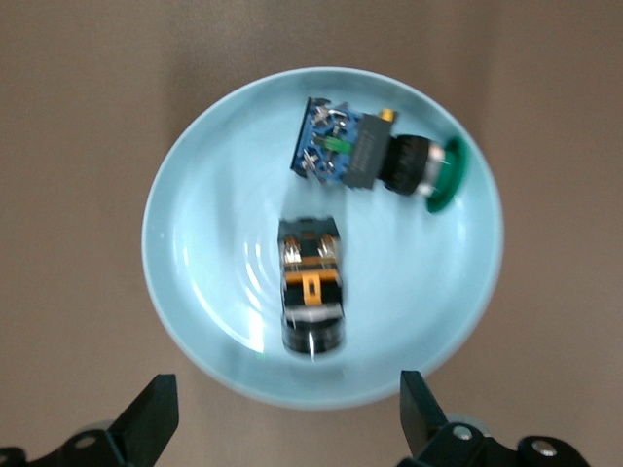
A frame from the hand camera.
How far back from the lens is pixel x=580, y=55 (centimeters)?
19.2 centimeters.
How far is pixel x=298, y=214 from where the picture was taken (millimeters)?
206 millimeters.
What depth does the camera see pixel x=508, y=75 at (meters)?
0.193 meters.
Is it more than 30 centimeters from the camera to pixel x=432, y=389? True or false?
False.
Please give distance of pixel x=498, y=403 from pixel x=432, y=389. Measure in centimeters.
5.0 centimeters.
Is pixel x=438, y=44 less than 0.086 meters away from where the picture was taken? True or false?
False.
